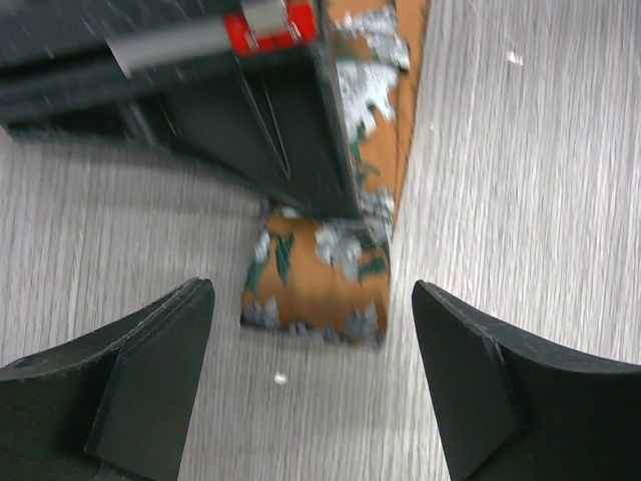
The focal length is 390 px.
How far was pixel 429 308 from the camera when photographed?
129mm

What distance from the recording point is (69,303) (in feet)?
0.542

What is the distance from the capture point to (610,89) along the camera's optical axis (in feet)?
0.629

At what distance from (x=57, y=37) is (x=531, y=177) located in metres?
0.188

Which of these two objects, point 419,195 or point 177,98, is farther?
point 419,195

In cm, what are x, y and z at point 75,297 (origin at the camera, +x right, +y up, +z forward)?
(-10.5, -2.3, 16.6)

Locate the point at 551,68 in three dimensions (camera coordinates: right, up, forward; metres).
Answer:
(0.112, 0.085, 0.189)

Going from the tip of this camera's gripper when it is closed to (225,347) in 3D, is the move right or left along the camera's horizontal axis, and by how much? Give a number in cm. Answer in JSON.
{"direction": "left", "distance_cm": 3.8}

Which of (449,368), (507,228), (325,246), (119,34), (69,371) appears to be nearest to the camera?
(69,371)

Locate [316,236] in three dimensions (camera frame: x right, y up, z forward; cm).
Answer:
(-0.2, 0.2, 16.5)

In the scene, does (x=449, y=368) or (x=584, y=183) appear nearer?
(x=449, y=368)

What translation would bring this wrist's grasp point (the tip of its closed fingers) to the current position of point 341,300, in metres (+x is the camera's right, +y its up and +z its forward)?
(0.012, -0.006, 0.015)

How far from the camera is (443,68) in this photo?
184 millimetres

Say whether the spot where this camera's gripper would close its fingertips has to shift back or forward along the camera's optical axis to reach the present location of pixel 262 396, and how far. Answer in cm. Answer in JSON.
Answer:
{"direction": "forward", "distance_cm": 2.3}

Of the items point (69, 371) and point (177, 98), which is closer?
point (69, 371)

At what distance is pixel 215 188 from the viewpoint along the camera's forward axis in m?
0.172

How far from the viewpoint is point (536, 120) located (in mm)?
188

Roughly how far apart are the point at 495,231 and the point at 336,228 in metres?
0.078

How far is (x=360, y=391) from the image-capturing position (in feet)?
0.578

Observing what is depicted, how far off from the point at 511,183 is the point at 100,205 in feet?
0.610

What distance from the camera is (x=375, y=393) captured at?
17.7cm

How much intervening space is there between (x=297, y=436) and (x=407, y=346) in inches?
2.48

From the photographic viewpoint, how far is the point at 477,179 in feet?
0.604

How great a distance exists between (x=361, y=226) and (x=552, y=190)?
0.324 feet

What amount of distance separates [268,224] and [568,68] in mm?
164

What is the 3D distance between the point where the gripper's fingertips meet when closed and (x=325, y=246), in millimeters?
23

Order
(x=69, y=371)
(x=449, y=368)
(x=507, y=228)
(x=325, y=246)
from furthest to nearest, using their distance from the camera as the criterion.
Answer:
(x=507, y=228) > (x=325, y=246) > (x=449, y=368) > (x=69, y=371)
